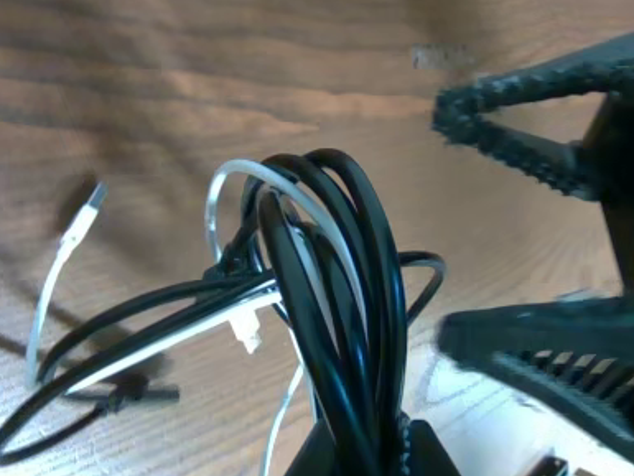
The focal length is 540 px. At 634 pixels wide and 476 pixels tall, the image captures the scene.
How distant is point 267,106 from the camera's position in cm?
30.3

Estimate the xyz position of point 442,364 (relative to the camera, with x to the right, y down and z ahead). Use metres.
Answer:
(0.102, 0.104, 0.426)

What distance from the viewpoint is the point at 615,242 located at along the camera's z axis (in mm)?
186

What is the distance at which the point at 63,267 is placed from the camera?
239 mm

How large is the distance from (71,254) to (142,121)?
0.068m

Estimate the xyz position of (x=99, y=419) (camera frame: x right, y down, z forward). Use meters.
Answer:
(-0.098, 0.083, 0.251)

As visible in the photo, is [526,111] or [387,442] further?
[526,111]

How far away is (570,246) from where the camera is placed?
1.913 ft

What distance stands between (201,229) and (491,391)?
33.4 centimetres

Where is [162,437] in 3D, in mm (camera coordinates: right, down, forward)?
(-76, 99, 270)

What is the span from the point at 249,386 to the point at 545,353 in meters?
0.210

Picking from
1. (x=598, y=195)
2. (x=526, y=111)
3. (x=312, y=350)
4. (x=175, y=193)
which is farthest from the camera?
(x=526, y=111)

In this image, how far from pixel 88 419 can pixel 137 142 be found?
0.127 metres

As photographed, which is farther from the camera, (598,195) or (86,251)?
(86,251)

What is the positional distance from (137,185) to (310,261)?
18.5 cm

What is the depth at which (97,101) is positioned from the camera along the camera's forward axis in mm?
246

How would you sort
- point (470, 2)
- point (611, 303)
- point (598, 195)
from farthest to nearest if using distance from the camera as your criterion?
1. point (470, 2)
2. point (598, 195)
3. point (611, 303)

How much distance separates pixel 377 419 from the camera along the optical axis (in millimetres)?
85

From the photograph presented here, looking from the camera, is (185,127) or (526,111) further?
(526,111)

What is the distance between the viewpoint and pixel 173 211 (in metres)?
0.270

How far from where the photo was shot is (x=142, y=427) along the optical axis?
0.263m

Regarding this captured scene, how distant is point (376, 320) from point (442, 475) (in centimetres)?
2.9

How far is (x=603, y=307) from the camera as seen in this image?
0.365 ft
